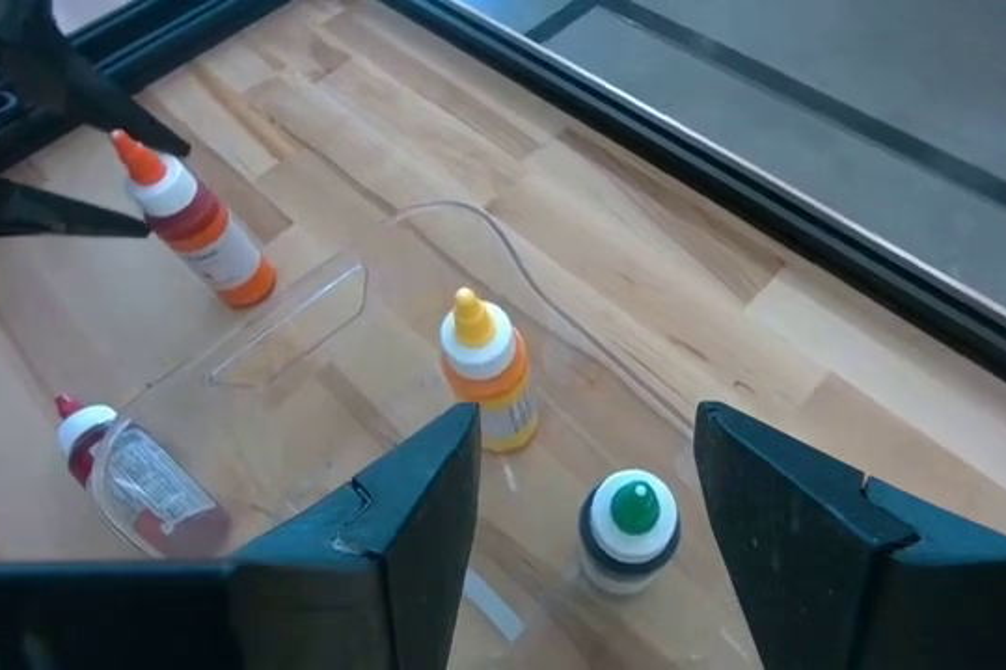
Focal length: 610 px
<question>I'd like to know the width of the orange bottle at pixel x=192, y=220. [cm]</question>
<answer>Approximately 3.3 cm</answer>
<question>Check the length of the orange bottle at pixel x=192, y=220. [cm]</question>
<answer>Approximately 11.1 cm</answer>
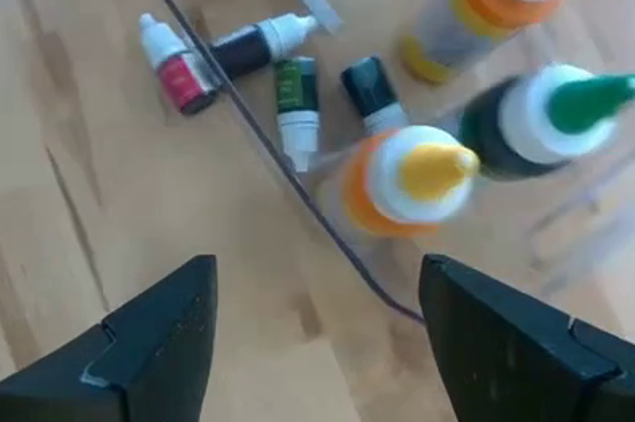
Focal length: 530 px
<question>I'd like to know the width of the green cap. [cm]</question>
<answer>Approximately 1.1 cm</answer>
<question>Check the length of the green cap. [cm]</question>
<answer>Approximately 2.3 cm</answer>
